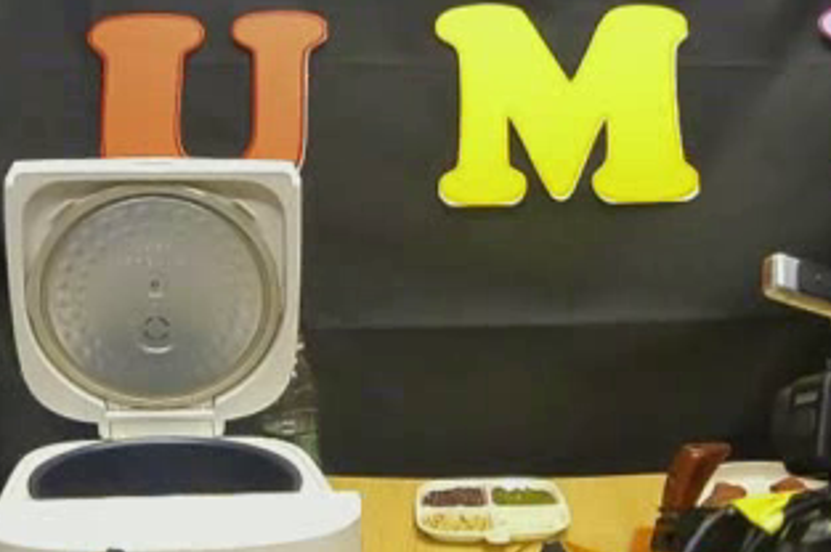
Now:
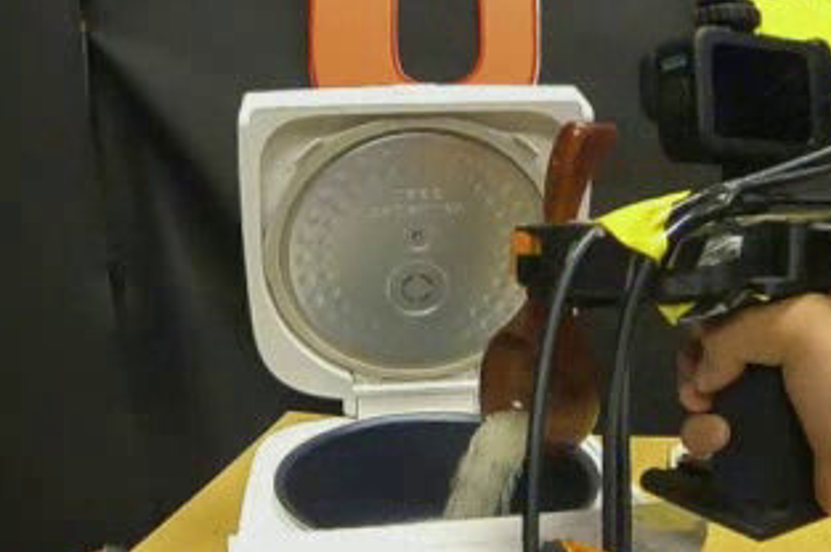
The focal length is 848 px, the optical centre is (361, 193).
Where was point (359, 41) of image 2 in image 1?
[146, 122]
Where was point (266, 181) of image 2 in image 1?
[28, 235]
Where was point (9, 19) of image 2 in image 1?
out of view
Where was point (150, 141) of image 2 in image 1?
out of view
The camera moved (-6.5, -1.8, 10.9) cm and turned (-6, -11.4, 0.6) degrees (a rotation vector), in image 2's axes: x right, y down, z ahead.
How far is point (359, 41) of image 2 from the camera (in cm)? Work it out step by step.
In image 1: (146, 122)
Lens distortion: too large to triangulate
Depth ≈ 96.1 cm
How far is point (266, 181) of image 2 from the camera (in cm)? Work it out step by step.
In image 1: (28, 235)
Lens distortion: too large to triangulate
Depth ≈ 50.6 cm
